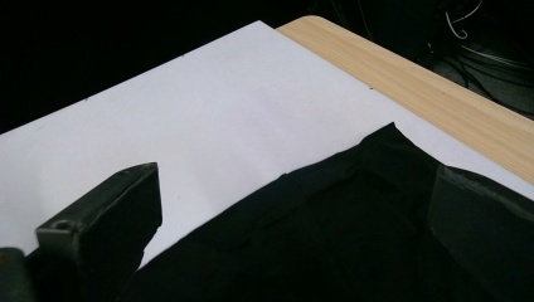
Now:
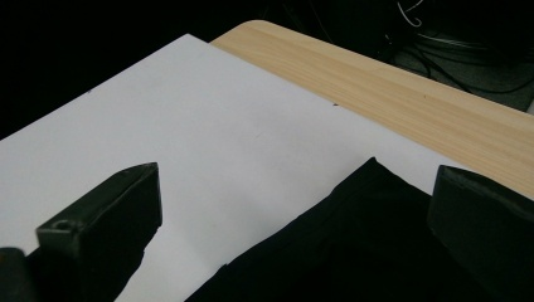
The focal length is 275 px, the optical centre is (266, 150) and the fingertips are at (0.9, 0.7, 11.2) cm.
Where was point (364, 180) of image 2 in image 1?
[382, 136]
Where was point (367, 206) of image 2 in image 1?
[382, 151]
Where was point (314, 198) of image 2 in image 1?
[340, 147]
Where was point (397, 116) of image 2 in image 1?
[418, 104]
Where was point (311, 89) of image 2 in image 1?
[353, 76]
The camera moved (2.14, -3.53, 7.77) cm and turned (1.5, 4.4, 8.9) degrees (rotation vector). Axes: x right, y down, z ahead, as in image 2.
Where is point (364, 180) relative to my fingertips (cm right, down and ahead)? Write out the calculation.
In image 1: (382, 136)
Lens distortion: small
With the camera's turn undone = (382, 136) rotated by (-1.5, -4.4, -8.9) degrees = (355, 128)
Disparity in y = 128 - 180 = -52 px
Pixels from centre = 128 - 150 = -22 px
Depth = (focal length × move down - pixels from centre × move ahead) / disparity = (275 × (-3.53) - (-22) × 7.77) / (-52) = (-970.75 - (-170.94)) / (-52) = -799.81 / (-52) = 15.4 cm
Right of the camera = (x - centre x) × depth / focal length = (364 - 266) × 15.4 / 275 = 5.5 cm
Down from the camera = (y - centre y) × depth / focal length = (180 - 150) × 15.4 / 275 = 1.7 cm
From the fingertips = (right, down, depth) - fingertips = (5.5, 1.7, 15.4) - (0.9, 0.7, 11.2) = (4.6, 1.0, 4.2) cm
Is that point where the fingertips would close? no
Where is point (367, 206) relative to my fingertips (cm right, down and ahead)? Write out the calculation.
In image 1: (382, 151)
Lens distortion: small
With the camera's turn undone = (382, 151) rotated by (-1.5, -4.4, -8.9) degrees = (357, 142)
Disparity in y = 142 - 206 = -64 px
Pixels from centre = 142 - 150 = -8 px
Depth = (focal length × move down - pixels from centre × move ahead) / disparity = (275 × (-3.53) - (-8) × 7.77) / (-64) = (-970.75 - (-62.16)) / (-64) = -908.59 / (-64) = 14.2 cm
Right of the camera = (x - centre x) × depth / focal length = (367 - 266) × 14.2 / 275 = 5.2 cm
Down from the camera = (y - centre y) × depth / focal length = (206 - 150) × 14.2 / 275 = 2.9 cm
From the fingertips = (right, down, depth) - fingertips = (5.2, 2.9, 14.2) - (0.9, 0.7, 11.2) = (4.3, 2.2, 3.0) cm
Is that point where the fingertips would close? no
